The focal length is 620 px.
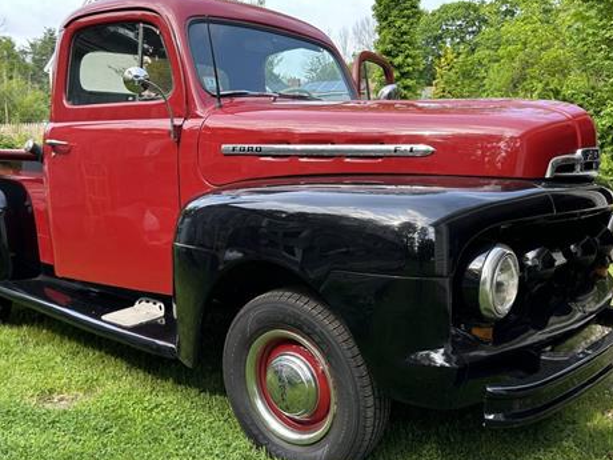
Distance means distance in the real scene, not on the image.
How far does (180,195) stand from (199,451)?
1205 millimetres

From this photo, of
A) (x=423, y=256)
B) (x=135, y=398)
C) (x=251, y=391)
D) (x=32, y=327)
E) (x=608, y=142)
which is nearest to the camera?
(x=423, y=256)

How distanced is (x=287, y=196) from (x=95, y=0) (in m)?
2.01

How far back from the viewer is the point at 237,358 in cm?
255

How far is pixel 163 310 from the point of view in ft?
10.6

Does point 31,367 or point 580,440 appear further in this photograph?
point 31,367

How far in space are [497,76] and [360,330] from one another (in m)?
17.3

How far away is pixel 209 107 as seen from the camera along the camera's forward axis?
3.00 m

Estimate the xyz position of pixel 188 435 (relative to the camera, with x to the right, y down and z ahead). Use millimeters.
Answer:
(-528, 918, 2724)

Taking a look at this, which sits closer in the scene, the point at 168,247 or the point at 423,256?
the point at 423,256

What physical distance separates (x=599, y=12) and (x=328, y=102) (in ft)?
34.1

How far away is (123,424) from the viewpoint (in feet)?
9.25

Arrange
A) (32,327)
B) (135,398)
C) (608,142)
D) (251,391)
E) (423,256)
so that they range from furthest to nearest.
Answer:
(608,142) > (32,327) > (135,398) > (251,391) > (423,256)

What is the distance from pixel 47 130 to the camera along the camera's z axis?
12.1ft

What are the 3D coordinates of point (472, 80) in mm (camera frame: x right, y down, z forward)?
(5864, -5260, 22087)

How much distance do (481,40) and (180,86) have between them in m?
23.0

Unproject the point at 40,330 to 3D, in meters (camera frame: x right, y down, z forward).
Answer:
(-1.83, 0.69, 4.23)

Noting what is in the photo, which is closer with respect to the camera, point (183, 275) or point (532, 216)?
point (532, 216)

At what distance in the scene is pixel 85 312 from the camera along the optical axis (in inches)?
129

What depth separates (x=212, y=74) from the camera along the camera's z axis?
3104 mm

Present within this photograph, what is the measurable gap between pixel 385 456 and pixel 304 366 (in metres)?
0.55

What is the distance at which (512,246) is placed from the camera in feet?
7.86

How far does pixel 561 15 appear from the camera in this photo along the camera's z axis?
1282 centimetres
